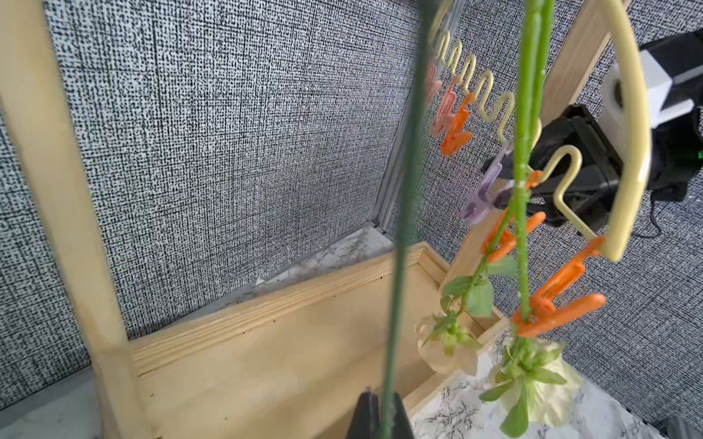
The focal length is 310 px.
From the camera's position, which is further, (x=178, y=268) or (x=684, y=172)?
(x=178, y=268)

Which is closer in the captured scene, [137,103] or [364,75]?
[137,103]

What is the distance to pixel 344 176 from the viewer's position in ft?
2.070

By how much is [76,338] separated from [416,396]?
0.417 metres

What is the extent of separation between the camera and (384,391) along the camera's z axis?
7.9 centimetres

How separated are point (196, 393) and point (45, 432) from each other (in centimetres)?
13.0

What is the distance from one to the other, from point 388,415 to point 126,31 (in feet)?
1.211

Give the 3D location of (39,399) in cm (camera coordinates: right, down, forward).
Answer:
(-33.0, 18.0, 34.3)

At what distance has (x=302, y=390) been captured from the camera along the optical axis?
39.9cm

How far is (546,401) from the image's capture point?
0.219 meters

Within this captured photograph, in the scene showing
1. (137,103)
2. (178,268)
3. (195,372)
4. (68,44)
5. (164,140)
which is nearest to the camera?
(68,44)

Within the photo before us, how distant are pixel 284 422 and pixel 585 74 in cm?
54.9

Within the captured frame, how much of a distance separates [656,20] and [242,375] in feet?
2.429

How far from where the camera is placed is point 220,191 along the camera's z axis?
43.7 cm

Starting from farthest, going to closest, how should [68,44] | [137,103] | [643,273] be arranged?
[643,273]
[137,103]
[68,44]

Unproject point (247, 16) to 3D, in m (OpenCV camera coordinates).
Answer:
(-0.112, -0.209, 0.356)

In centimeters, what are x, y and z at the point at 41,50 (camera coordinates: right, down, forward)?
(-10.3, -5.3, 11.3)

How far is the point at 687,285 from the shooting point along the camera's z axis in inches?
18.02

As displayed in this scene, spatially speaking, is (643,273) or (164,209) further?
(643,273)

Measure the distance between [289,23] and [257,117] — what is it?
4.49 inches

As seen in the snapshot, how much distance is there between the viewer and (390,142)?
69.6 centimetres

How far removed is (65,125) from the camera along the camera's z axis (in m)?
0.126

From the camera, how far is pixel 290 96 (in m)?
0.445
